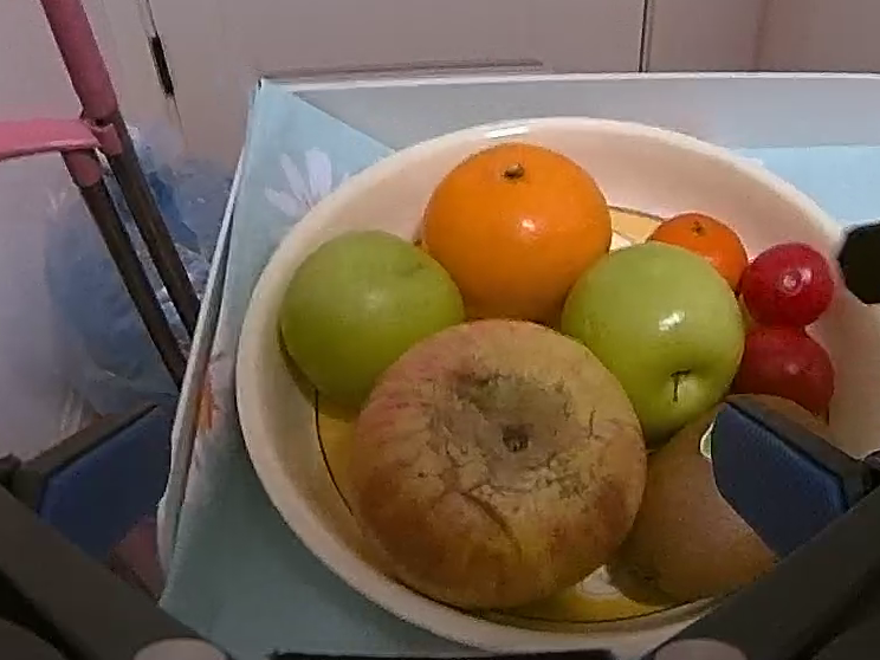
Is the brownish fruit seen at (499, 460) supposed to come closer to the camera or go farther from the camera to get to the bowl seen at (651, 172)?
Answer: farther
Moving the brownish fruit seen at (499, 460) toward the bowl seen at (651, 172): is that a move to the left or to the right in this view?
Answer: right
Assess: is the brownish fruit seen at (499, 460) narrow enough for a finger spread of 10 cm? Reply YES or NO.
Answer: YES
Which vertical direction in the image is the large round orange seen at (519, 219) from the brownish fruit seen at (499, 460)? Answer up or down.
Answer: up
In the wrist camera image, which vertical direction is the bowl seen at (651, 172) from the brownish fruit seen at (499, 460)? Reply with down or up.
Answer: up
